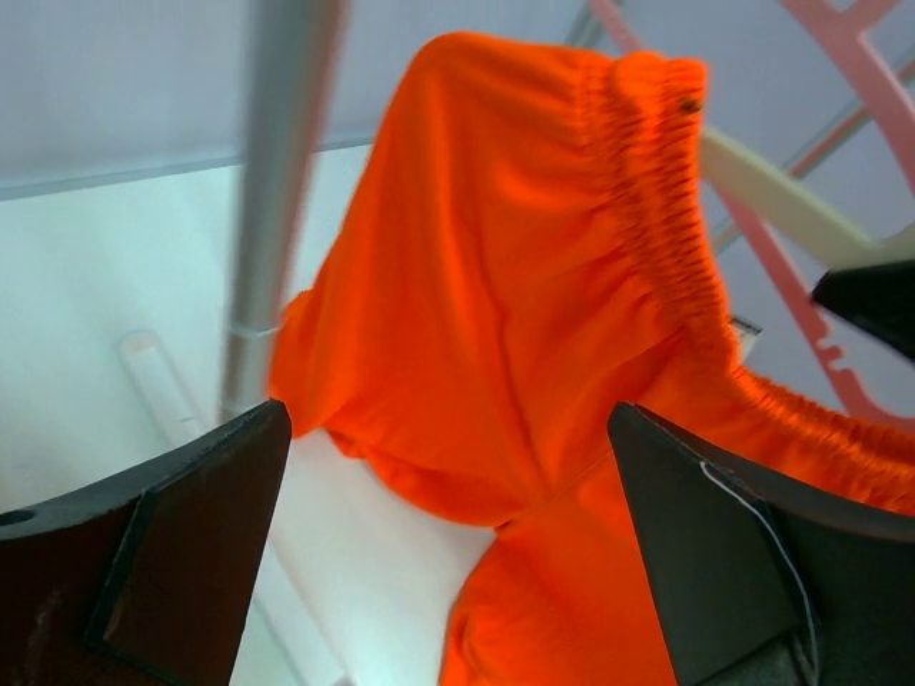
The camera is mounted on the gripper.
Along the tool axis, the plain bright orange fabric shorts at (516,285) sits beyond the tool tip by 12.1 cm.
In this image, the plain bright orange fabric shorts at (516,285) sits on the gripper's right.
